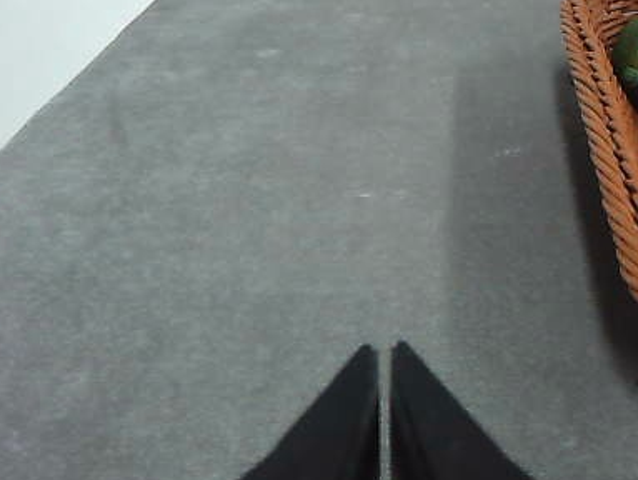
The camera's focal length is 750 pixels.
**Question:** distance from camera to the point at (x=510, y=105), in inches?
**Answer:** 17.0 in

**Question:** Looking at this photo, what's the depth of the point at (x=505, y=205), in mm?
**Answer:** 353 mm

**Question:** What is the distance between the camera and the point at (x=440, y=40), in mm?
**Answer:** 528 mm

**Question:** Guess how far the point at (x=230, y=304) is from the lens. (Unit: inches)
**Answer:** 12.8 in

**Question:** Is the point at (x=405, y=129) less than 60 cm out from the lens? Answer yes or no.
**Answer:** yes

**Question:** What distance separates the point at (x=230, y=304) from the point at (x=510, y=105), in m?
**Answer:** 0.212 m

